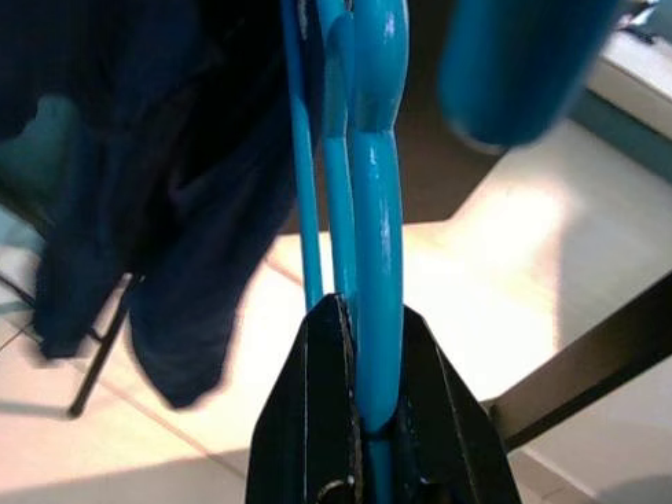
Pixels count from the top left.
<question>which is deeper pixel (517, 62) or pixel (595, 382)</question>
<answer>pixel (595, 382)</answer>
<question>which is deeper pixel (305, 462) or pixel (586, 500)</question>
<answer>pixel (586, 500)</answer>
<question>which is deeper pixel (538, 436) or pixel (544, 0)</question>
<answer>pixel (538, 436)</answer>
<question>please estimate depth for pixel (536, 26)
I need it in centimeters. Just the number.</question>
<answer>6.7</answer>
